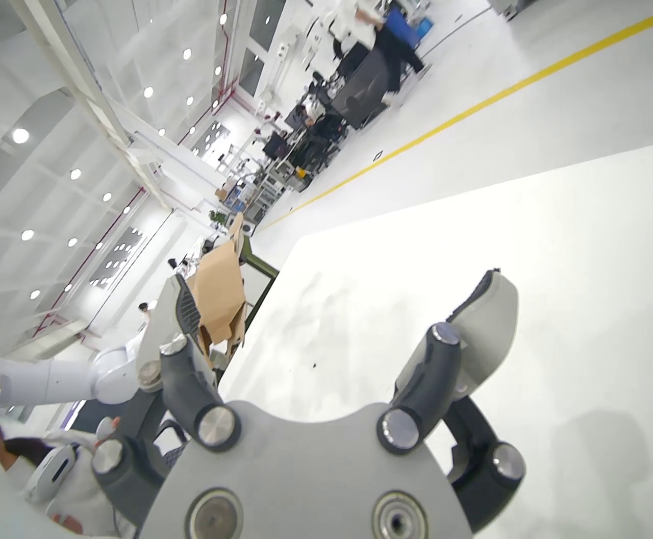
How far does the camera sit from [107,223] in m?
5.097

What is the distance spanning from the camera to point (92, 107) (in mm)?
3383

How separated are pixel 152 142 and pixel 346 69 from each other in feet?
11.813

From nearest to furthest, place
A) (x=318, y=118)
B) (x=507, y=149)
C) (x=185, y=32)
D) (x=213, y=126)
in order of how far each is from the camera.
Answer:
(x=507, y=149) → (x=318, y=118) → (x=185, y=32) → (x=213, y=126)

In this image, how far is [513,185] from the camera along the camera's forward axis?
294 mm

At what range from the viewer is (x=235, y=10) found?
491.1 centimetres

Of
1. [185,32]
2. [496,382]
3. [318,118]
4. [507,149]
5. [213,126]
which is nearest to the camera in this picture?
[496,382]

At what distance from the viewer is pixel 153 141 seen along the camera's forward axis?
4.195 meters

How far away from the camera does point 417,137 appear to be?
2.133 meters

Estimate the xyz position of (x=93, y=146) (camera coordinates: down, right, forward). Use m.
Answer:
(-1.902, -4.026, 3.940)

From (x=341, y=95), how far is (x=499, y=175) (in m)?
2.578

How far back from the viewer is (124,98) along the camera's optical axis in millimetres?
3978

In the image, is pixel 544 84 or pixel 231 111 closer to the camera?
pixel 544 84

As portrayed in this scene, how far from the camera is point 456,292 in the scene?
0.934 ft

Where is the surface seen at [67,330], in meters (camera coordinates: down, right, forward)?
(1.537, -5.286, 4.575)

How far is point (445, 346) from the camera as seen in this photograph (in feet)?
0.232

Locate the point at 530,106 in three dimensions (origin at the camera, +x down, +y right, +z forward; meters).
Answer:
(-0.798, 1.109, 1.213)

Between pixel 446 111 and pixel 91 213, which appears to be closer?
pixel 446 111

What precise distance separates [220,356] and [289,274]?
2.230 ft

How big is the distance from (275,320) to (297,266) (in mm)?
182

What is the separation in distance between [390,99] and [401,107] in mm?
183

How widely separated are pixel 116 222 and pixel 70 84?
2.945 metres

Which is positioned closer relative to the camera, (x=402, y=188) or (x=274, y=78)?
(x=402, y=188)
